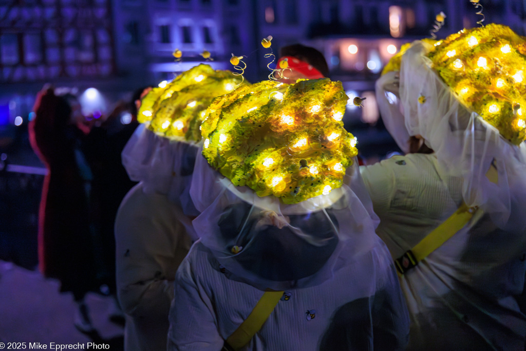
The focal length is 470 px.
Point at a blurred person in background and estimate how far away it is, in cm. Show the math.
Position in the image: (64, 199)
Edges: (50, 88), (79, 330)
Apparent size = √((79 - 50)² + (330 - 88)²) = 244 px
Actual size ≈ 162.0 cm
Distance from the camera = focal length · actual size / apparent size = 470 · 162.0 / 244 = 312.0 cm
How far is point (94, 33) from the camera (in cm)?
309.2
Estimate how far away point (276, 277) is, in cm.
165.9
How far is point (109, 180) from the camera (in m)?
3.38
